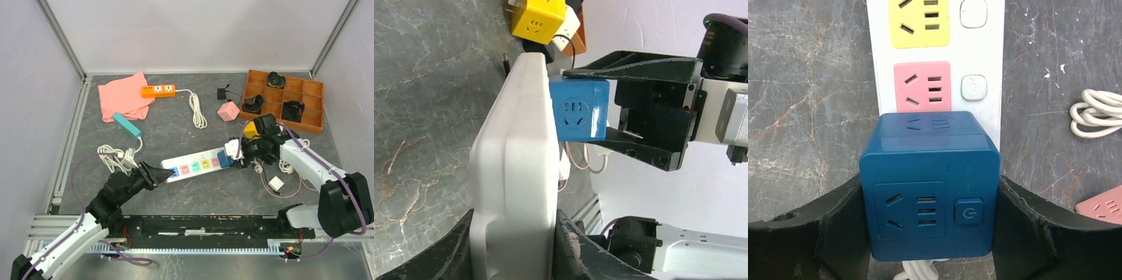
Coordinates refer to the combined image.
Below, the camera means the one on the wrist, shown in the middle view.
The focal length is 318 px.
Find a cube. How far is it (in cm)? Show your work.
Pixel: (579, 110)
Edge pixels: (579, 80), (579, 141)
Size in the image = 141 − 80 = 61 px
Actual size ≈ 5.8 cm
Distance = focal length × actual size / size in the image = 318 × 5.8 / 61 = 30.2 cm
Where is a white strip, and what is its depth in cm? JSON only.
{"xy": [515, 184], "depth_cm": 10.7}
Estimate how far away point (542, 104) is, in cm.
14.0
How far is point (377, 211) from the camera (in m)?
0.223
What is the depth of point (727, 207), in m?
0.725
